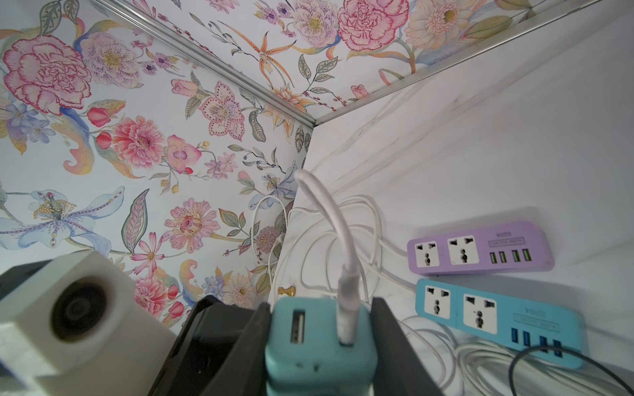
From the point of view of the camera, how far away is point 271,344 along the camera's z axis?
79 millimetres

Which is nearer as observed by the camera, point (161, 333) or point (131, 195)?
point (161, 333)

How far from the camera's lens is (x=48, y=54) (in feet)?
1.642

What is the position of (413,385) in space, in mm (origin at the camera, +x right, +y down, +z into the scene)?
(25, 45, 61)

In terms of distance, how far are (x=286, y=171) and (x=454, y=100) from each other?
578 millimetres

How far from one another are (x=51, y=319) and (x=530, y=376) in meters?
0.383

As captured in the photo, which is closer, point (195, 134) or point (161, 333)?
point (161, 333)

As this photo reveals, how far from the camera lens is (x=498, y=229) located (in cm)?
28.5

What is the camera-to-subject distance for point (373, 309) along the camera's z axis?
0.091 m

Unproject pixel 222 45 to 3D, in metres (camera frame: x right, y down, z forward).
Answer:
(-0.268, -0.404, 0.620)

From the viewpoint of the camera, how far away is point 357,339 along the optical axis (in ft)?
0.261

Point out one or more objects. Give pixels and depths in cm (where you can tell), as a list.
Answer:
- teal USB charger (319, 349): 7.7 cm
- blue power strip (496, 321): 26.4 cm
- purple power strip (479, 248): 29.5 cm
- white cable (333, 220)

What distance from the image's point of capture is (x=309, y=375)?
7.4cm

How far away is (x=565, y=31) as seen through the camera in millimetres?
309

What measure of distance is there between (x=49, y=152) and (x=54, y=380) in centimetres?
70.3

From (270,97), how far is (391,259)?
62.8 cm

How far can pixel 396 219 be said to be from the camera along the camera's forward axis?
44.0 centimetres

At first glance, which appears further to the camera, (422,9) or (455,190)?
(422,9)
